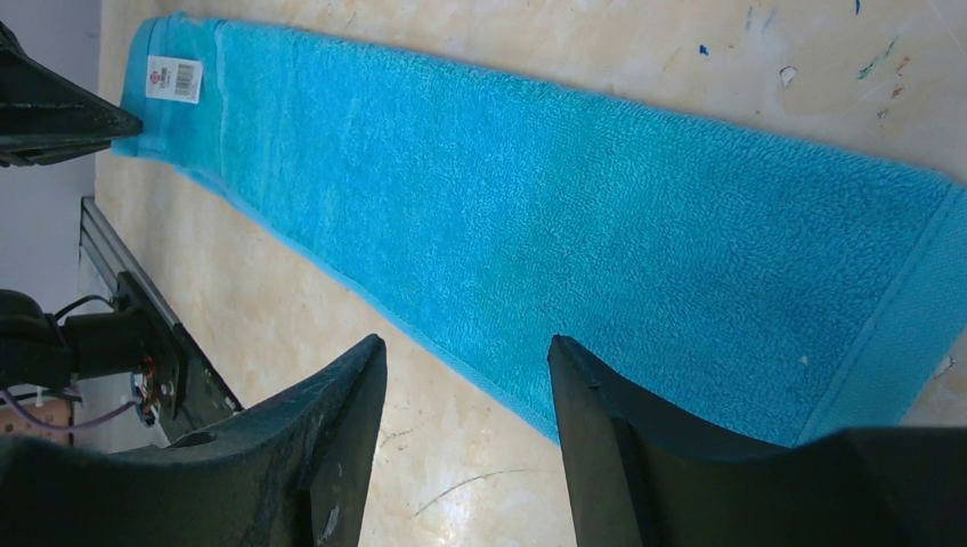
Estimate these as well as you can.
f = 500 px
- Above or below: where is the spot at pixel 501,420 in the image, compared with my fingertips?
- Below
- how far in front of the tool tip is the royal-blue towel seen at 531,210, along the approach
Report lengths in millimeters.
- 60 millimeters
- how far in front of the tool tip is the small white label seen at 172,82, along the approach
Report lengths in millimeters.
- 262 millimeters
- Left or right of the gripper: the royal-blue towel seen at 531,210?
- Right
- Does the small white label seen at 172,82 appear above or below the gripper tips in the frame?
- Above
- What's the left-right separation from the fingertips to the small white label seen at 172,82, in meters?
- Left by 0.225 meters
